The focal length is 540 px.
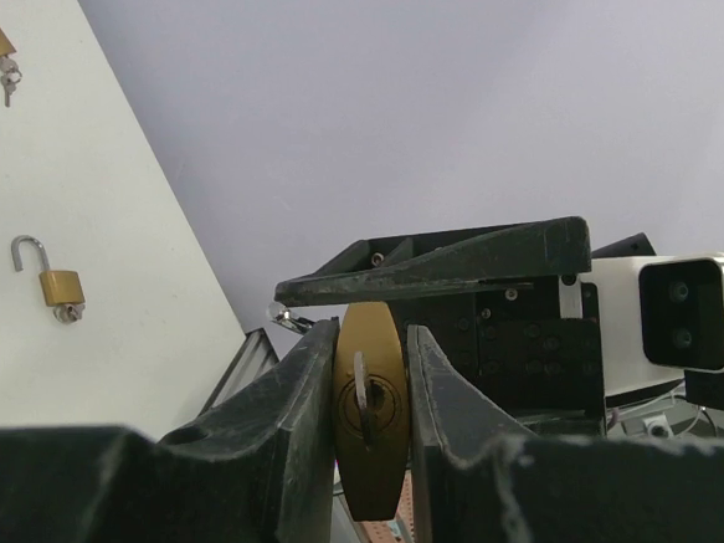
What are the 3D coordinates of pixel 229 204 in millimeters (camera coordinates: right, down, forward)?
(-197, -100, 819)

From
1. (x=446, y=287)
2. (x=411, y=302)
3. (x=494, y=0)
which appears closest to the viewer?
(x=446, y=287)

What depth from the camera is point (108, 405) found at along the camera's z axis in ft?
1.736

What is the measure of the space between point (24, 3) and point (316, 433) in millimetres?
701

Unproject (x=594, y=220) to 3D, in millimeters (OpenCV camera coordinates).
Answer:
(363, -79, 818)

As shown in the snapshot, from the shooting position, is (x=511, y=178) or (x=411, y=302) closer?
(x=411, y=302)

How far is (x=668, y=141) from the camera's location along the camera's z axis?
0.771 metres

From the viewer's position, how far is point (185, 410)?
64.3 cm

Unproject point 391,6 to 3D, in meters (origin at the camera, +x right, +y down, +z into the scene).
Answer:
(0.040, -0.350, 0.709)

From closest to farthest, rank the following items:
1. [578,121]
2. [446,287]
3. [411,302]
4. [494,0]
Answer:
[446,287]
[411,302]
[494,0]
[578,121]

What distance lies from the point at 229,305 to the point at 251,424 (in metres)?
0.773

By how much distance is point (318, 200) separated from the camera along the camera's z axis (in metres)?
0.811

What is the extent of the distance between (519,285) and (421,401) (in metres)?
0.144

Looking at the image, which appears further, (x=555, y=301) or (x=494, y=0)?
(x=494, y=0)

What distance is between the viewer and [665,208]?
80.9cm

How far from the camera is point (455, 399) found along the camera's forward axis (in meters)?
0.088

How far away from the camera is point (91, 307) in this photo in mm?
549

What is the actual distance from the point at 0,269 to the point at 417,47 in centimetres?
54.9

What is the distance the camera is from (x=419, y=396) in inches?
3.72

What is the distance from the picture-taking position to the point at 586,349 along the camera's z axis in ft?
0.697

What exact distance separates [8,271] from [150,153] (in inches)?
12.52

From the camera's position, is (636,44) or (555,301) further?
(636,44)

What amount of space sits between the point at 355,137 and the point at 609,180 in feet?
1.275
